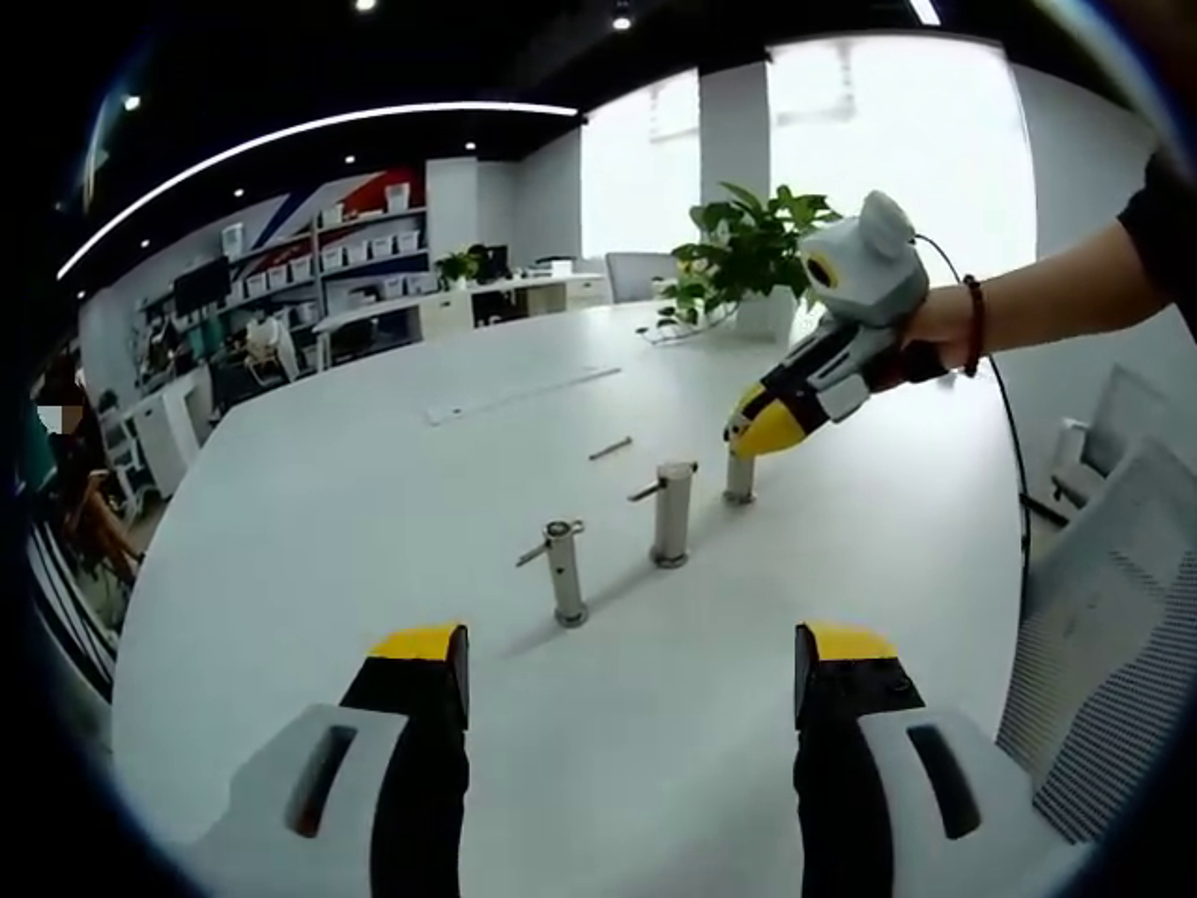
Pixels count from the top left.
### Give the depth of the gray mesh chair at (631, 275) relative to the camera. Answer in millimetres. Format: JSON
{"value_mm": 1680}

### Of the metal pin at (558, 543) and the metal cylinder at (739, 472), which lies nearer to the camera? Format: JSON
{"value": "metal pin"}

